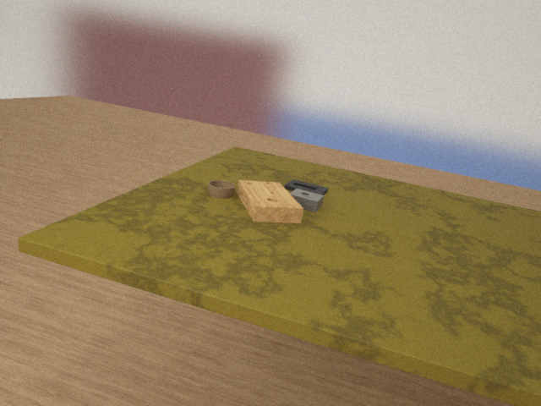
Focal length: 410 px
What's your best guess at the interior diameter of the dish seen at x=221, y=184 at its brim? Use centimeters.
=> Approximately 7cm
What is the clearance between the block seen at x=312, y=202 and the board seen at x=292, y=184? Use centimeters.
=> Approximately 7cm
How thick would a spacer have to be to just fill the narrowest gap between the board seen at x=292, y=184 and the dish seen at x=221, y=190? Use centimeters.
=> Approximately 19cm
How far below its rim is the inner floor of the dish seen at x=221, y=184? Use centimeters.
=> Approximately 2cm
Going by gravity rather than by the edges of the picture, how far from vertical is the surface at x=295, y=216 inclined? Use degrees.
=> Approximately 0 deg
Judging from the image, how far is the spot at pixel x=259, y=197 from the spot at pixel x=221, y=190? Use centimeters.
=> Approximately 12cm
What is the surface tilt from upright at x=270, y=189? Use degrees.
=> Approximately 90 deg
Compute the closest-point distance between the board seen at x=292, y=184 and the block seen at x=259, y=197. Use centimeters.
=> Approximately 8cm
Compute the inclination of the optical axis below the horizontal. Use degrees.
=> Approximately 19 deg
